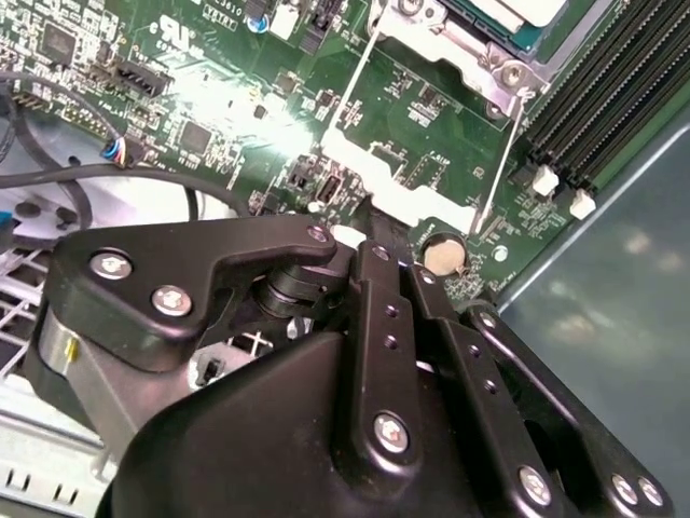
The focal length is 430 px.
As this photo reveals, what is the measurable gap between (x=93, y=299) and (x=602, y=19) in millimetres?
181

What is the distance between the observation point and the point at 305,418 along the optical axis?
67mm

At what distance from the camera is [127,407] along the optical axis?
2.50 inches

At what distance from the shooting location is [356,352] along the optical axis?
77mm

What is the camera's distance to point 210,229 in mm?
94

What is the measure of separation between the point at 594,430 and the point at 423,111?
4.98 inches

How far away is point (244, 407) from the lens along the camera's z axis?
0.06 metres

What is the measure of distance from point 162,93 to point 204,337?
12.1cm

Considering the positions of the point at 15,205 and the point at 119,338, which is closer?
the point at 119,338

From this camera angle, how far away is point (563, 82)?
0.16 m

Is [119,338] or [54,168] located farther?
[54,168]

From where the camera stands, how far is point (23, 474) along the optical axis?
17.0cm

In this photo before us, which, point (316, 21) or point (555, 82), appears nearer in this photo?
point (316, 21)

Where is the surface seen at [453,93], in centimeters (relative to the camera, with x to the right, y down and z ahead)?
(4.3, -6.4, 16.7)

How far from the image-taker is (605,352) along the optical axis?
0.15 meters

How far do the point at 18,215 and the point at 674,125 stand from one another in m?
0.29

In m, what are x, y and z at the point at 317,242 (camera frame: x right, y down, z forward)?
(-0.007, -0.004, 0.112)
